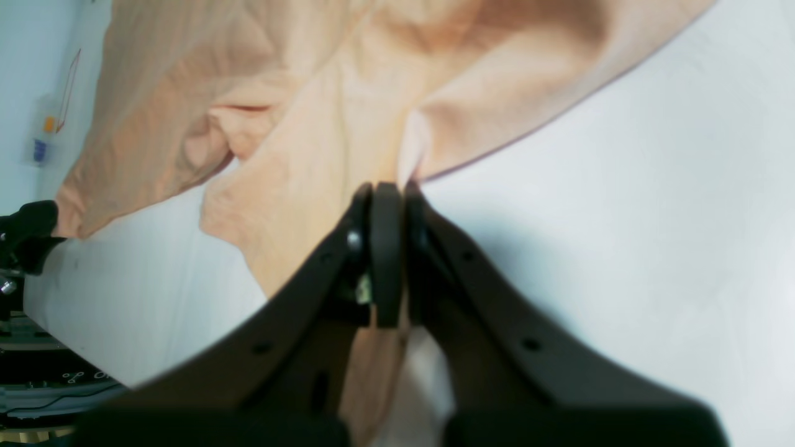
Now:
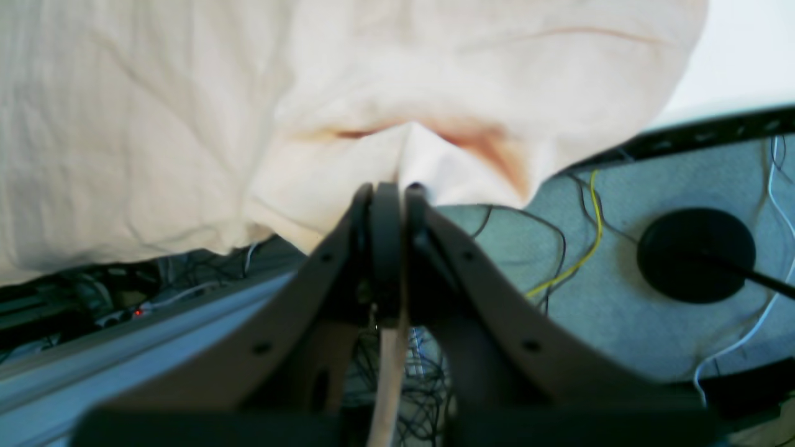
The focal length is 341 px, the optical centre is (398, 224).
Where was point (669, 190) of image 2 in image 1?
out of view
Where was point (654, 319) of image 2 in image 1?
out of view
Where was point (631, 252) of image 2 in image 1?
out of view
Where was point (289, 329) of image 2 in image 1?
on the gripper
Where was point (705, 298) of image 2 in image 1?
out of view
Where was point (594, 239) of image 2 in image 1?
out of view
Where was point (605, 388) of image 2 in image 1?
on the gripper
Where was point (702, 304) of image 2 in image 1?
out of view
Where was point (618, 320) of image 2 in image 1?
out of view
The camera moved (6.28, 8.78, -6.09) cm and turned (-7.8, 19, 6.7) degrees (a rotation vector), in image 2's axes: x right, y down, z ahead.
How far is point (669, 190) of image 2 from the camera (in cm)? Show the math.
Same point in image 1: out of view, so can't triangulate
Estimated depth ≈ 77.5 cm
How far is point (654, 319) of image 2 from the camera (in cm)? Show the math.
Same point in image 1: out of view, so can't triangulate
Estimated depth ≈ 81.0 cm
